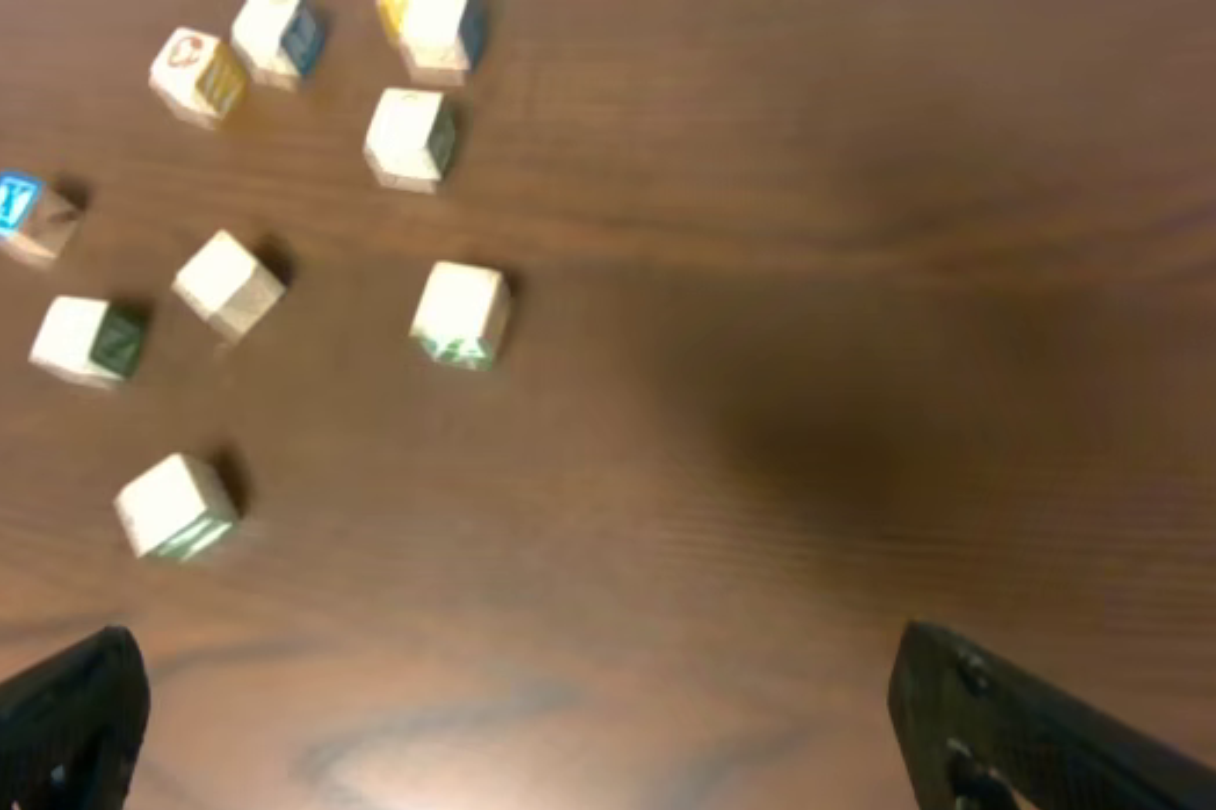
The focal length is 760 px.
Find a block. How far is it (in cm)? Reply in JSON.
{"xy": [177, 514], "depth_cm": 31.0}
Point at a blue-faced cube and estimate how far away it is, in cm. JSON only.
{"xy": [29, 219], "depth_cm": 37.9}
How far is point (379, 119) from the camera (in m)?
0.353
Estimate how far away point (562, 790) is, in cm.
27.7
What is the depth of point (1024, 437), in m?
0.282
